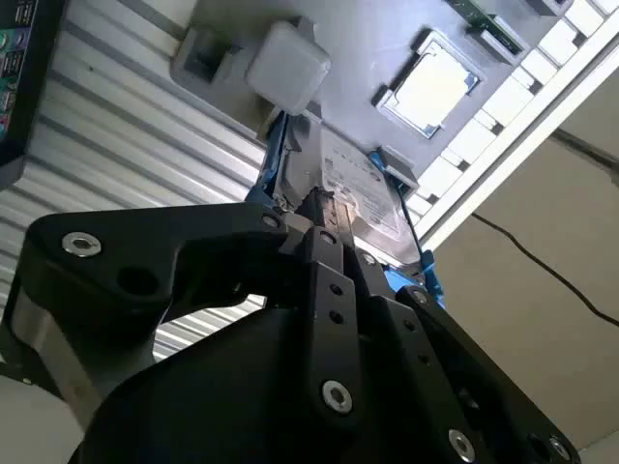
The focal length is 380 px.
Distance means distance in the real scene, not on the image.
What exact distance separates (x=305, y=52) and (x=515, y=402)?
0.173 metres

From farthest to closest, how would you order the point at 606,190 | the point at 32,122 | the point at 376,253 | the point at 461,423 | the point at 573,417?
the point at 573,417 → the point at 606,190 → the point at 32,122 → the point at 376,253 → the point at 461,423

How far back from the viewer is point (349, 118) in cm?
30.1

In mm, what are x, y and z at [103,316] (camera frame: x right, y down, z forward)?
(-36, 15, 68)

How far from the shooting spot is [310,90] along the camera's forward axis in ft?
0.663

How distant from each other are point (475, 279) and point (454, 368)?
152.4 centimetres

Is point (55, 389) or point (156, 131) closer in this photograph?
point (55, 389)

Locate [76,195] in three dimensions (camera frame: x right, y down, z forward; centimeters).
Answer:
(-21.0, -3.1, 34.5)

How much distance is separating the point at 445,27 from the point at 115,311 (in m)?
0.284

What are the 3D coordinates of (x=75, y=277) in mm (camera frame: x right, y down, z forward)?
(-41, 8, 66)

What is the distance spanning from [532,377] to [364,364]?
2.151m

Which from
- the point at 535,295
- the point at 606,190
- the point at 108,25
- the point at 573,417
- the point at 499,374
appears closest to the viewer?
the point at 499,374

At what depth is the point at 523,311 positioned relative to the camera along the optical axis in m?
1.589

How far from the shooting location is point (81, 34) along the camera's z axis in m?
0.276

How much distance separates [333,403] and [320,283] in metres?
0.034

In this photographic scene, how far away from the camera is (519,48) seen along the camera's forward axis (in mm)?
258

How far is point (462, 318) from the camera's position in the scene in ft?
5.252

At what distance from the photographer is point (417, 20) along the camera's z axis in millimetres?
263

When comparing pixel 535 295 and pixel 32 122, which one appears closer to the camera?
pixel 32 122

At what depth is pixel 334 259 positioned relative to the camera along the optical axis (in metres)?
0.114

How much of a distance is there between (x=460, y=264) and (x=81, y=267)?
1509 mm

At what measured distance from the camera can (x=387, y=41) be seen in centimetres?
27.0

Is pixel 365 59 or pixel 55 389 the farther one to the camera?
pixel 365 59
